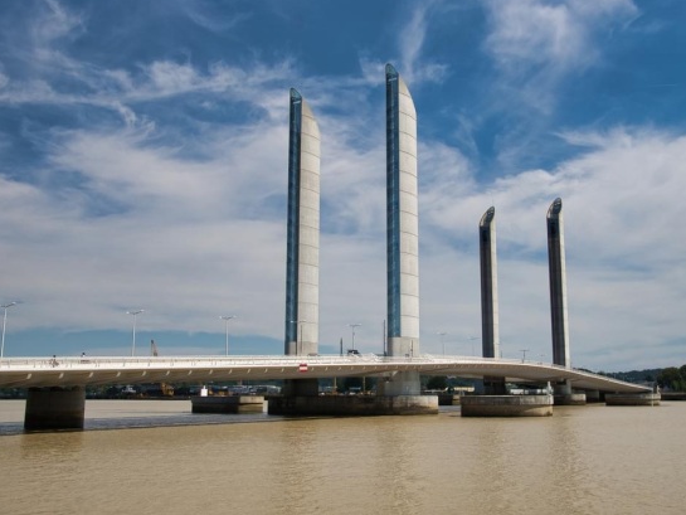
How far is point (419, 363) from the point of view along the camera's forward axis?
247 feet

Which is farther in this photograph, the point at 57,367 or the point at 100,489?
the point at 57,367

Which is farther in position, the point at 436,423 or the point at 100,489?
the point at 436,423

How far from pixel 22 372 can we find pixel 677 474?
33.3m

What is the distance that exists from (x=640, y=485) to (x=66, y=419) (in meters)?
40.7

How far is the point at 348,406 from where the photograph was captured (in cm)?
8009

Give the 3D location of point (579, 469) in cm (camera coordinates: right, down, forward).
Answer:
(990, 885, 3121)

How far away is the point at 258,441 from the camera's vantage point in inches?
1787

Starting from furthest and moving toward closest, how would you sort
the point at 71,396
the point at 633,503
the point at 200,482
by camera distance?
the point at 71,396 → the point at 200,482 → the point at 633,503

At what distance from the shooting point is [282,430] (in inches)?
2184

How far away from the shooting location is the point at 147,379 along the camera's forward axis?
5253 cm

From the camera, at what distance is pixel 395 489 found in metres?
25.9

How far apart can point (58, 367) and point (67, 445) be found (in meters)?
4.50

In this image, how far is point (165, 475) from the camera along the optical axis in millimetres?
29421

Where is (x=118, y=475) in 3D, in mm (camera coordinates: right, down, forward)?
(-8591, 8374, 29589)

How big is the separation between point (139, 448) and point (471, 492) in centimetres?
2149

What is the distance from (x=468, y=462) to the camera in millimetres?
33231

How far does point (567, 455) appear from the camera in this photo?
1442 inches

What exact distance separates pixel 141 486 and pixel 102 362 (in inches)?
849

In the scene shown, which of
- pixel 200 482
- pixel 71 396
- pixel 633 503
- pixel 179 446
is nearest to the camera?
pixel 633 503

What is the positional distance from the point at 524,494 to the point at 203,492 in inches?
415

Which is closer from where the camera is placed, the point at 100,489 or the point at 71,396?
the point at 100,489

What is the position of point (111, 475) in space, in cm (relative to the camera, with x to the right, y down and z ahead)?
(-887, 836, 2956)
